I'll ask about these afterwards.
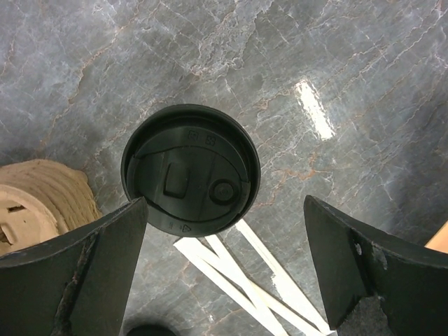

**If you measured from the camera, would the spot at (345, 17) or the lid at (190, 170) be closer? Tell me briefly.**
It's the lid at (190, 170).

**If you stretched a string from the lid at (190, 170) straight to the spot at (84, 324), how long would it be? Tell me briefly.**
Best guess: 9.4 centimeters.

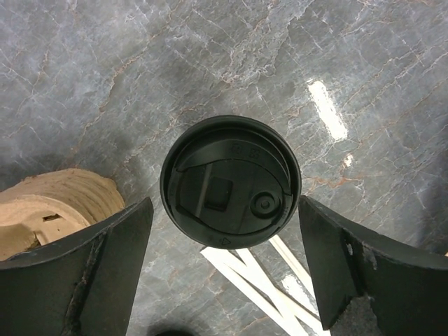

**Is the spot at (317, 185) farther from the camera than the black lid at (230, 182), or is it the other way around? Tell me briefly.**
The spot at (317, 185) is more distant.

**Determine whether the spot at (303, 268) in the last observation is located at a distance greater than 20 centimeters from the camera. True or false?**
true

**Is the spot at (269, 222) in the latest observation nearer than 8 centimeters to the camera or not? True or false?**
false

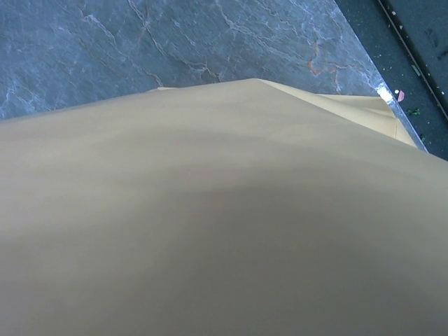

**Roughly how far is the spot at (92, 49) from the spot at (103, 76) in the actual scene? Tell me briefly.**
About 2.9 centimeters, straight-line.

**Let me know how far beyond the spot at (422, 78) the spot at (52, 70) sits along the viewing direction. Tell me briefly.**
About 10.2 centimeters.

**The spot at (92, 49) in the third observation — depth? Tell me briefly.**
Depth: 28.7 centimeters.

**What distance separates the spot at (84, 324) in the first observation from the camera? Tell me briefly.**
It's roughly 8.5 centimeters from the lens.

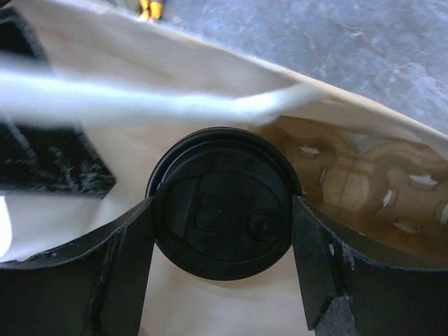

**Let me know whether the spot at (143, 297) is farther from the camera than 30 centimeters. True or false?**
false

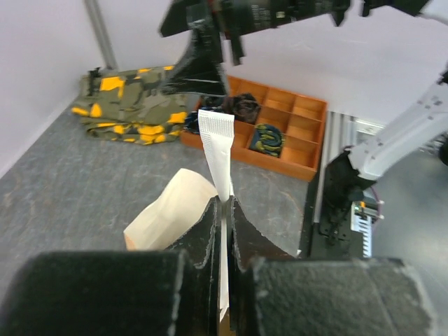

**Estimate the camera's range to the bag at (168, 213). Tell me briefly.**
It's about 32.2 centimeters away.

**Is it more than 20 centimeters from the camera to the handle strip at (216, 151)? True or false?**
false

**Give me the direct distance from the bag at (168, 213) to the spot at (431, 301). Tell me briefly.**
Approximately 56.4 centimeters.

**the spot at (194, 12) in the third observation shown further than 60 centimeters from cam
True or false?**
false

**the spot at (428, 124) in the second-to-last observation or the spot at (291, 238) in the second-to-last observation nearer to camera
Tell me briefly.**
The spot at (291, 238) in the second-to-last observation, I think.

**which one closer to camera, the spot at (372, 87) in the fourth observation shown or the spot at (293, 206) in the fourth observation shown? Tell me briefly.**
The spot at (293, 206) in the fourth observation shown, I think.

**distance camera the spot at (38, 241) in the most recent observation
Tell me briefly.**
Approximately 56.1 centimeters.

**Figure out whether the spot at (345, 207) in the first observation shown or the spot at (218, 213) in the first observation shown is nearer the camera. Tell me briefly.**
The spot at (218, 213) in the first observation shown is in front.

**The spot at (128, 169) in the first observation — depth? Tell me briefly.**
It's about 16.1 centimeters away.

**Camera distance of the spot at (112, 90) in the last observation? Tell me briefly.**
The spot at (112, 90) in the last observation sits about 77.6 centimeters away.

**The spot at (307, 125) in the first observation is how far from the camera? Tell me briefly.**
I'd estimate 26.1 centimeters.

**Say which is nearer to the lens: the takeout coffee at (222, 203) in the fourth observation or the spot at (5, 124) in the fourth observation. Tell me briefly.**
The spot at (5, 124) in the fourth observation is nearer the lens.

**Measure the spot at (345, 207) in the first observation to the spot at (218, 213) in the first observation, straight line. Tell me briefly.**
approx 17.6 centimeters

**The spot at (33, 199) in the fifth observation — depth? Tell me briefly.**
It's 61.4 centimeters away.

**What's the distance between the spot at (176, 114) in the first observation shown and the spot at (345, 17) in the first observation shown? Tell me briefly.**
That's roughly 17.7 centimeters.

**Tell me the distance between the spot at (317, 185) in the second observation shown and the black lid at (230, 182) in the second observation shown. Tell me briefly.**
About 14.3 centimeters apart.

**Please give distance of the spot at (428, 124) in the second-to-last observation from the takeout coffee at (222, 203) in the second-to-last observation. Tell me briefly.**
It comes to 21.6 centimeters.

